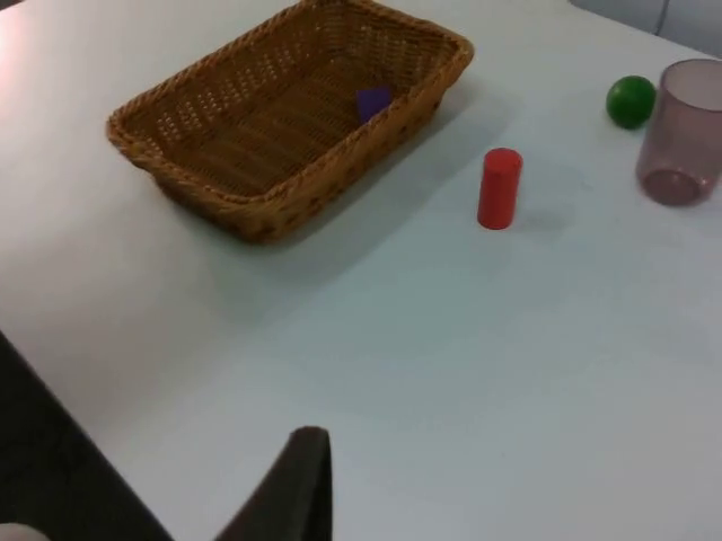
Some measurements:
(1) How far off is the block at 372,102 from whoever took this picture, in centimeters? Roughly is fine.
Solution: Looks like 62 cm.
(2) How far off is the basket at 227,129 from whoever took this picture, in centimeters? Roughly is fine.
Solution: Looks like 65 cm.
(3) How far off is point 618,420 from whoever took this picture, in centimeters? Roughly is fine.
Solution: Looks like 43 cm.
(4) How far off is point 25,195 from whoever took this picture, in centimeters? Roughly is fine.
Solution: Looks like 61 cm.
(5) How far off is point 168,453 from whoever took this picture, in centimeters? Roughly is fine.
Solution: Looks like 44 cm.
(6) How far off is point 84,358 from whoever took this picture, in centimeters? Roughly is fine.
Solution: Looks like 49 cm.
